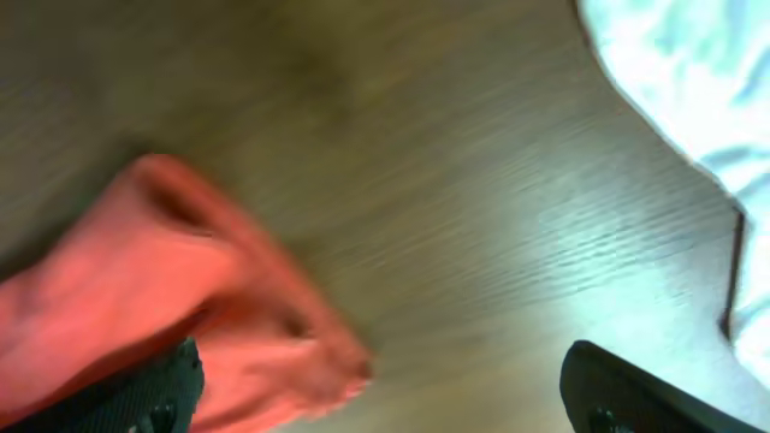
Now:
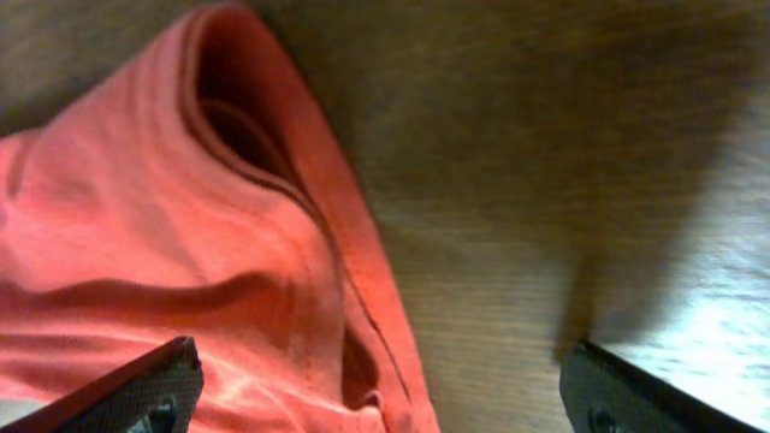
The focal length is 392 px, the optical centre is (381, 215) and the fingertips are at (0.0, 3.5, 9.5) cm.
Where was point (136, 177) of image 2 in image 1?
[122, 265]
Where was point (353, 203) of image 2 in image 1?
[258, 231]
